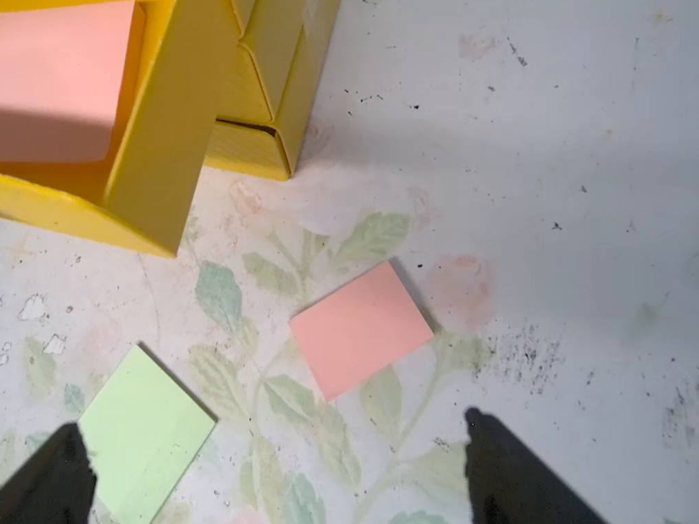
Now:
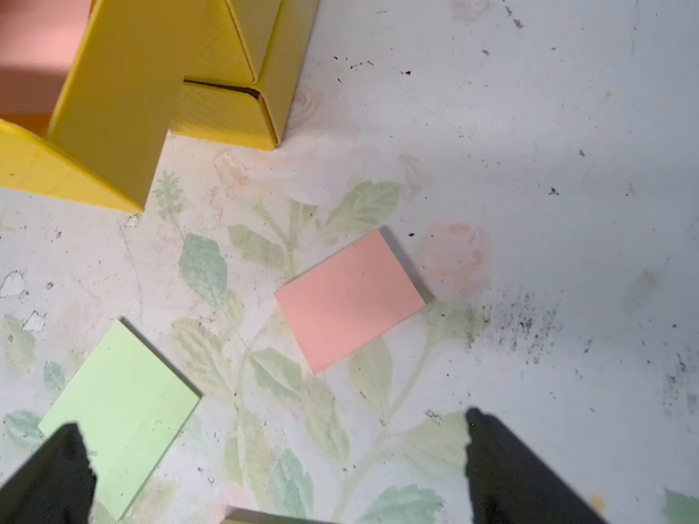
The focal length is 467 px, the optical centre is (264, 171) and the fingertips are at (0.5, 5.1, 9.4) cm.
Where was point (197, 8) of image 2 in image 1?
[225, 62]
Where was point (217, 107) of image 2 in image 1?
[234, 142]
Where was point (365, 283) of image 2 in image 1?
[375, 313]
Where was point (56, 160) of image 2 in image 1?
[108, 222]
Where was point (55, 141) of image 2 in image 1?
[110, 208]
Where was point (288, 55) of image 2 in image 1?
[301, 90]
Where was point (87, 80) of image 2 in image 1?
[134, 150]
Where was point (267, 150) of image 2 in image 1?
[280, 181]
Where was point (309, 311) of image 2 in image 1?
[321, 339]
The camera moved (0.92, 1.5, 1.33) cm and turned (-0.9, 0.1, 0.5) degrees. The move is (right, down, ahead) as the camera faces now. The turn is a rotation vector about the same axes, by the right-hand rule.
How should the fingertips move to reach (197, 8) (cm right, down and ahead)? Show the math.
In image 1: (225, 62)
Lens distortion: small
With the camera's turn undone = (225, 62) rotated by (0.9, -0.1, -0.5) degrees = (223, 55)
Disparity in y = 55 − 8 = 47 px
Pixels from centre = 55 − 171 = -116 px
Depth = (focal length × move down − pixels from centre × move ahead) / disparity = (467 × 1.5 − (-116) × 1.33) / 47 = (700.5 − (-154.28)) / 47 = 854.78 / 47 = 18.2 cm
Right of the camera ≈ -2.6 cm
Down from the camera ≈ -6.0 cm
Offset = (right, down, depth) − fingertips = (-2.6, -6.0, 18.2) − (0.5, 5.1, 9.4) = (-3.1, -11.1, 8.8) cm
If I closed now, would that point be between the fingertips? no
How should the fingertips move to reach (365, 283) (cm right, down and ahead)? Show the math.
In image 1: (375, 313)
Lens distortion: small, but non-square pixels can throw off triangulation
Estimated depth ≈ 28.4 cm
Right of the camera ≈ 6.1 cm
Down from the camera ≈ 6.3 cm
Offset = (right, down, depth) − fingertips = (6.1, 6.3, 28.4) − (0.5, 5.1, 9.4) = (5.6, 1.2, 19.0) cm
If I closed now, would that point be between the fingertips? no
